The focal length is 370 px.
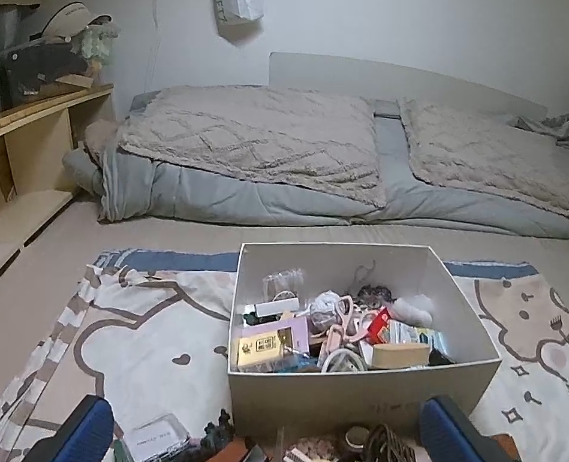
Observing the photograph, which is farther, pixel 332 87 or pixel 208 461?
pixel 332 87

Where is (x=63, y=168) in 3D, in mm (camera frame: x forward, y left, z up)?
(939, 640, 211)

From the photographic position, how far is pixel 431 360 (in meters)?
0.431

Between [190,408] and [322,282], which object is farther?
[322,282]

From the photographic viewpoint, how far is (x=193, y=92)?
41.96 inches

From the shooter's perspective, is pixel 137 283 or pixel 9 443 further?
pixel 137 283

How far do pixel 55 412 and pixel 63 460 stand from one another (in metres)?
0.390

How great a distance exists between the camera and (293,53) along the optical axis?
115.8 cm

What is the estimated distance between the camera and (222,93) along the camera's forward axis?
107.2cm

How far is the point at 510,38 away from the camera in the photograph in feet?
3.627

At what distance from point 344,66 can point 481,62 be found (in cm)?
54.9

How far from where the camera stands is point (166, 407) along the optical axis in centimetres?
39.3

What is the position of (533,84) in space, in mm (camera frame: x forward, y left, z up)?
(1183, -1022, 656)

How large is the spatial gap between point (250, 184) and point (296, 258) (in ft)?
1.247

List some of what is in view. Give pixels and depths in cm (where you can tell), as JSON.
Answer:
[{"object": "white open box", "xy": [362, 387], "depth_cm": 33.7}, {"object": "cartoon-print cloth", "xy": [159, 339], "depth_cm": 50.4}, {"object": "clear case", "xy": [153, 441]}, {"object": "coiled dark cord", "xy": [387, 461]}]

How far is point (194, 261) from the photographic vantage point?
691 millimetres

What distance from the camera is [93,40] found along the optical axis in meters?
0.921

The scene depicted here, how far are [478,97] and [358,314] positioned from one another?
3.719 feet
